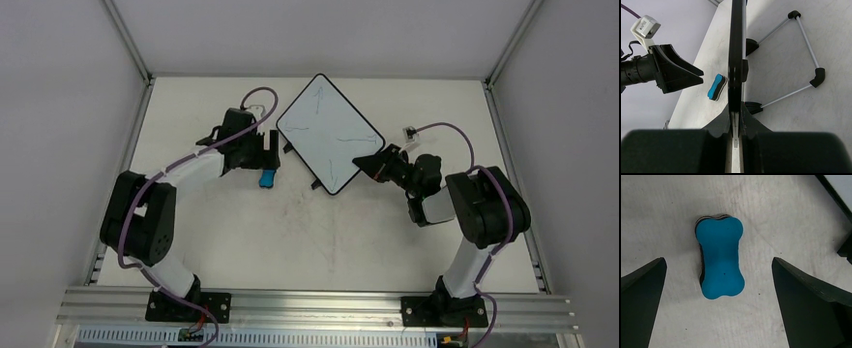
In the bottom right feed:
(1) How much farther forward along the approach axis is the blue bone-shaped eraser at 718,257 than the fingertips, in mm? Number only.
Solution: 17
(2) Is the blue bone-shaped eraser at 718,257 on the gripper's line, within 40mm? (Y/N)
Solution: Y
